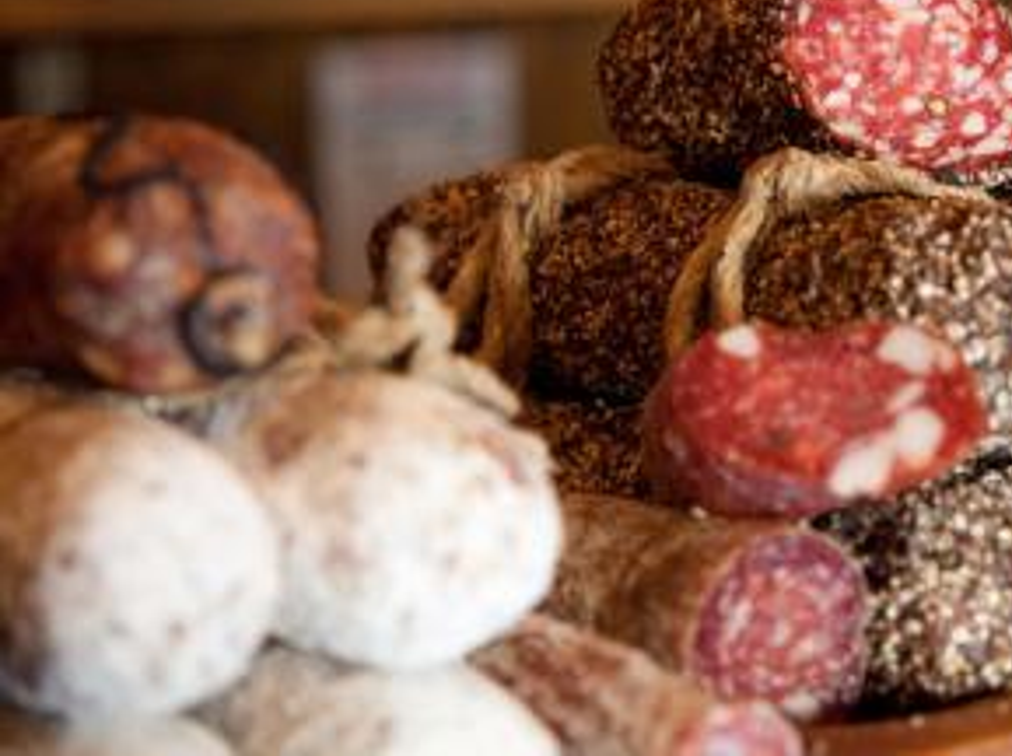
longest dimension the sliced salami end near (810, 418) It measures roughly 8.9cm.
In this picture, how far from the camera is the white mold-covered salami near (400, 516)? I'd estimate 100.3cm.
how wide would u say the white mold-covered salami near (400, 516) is About 7.4cm across.
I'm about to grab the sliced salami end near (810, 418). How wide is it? It's about 4.9cm across.
